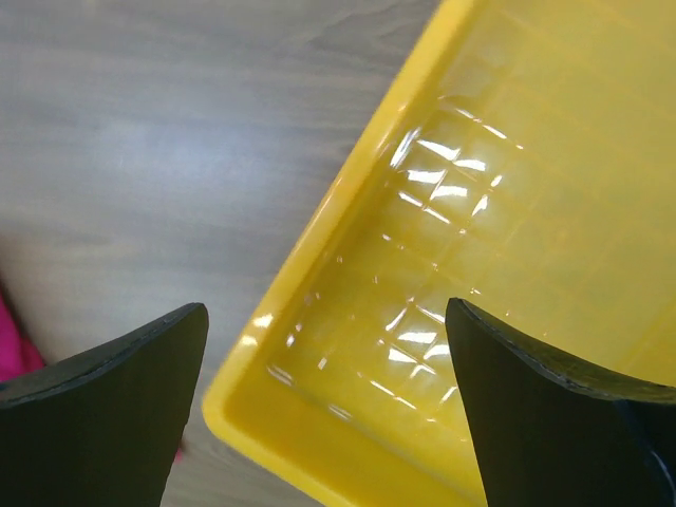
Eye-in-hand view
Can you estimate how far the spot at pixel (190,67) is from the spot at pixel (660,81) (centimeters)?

About 26.5cm

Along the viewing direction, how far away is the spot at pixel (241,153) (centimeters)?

About 25.4cm

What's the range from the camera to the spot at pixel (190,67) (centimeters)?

About 24.9cm

